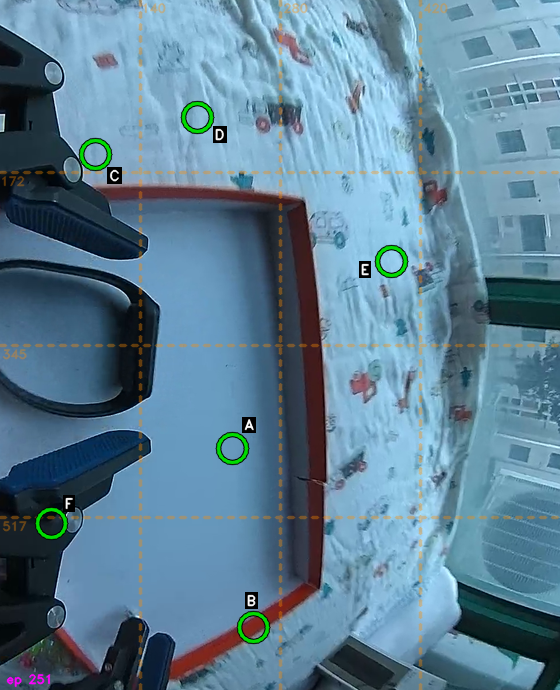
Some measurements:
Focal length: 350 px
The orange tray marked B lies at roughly 21.1 centimetres from the camera.
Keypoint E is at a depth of 30.3 centimetres.
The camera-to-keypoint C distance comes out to 13.7 centimetres.
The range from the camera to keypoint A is 20.8 centimetres.
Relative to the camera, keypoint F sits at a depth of 5.9 centimetres.
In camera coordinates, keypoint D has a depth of 17.1 centimetres.
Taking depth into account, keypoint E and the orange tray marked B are 33.0 centimetres apart.
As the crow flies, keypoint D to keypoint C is 6.7 centimetres.
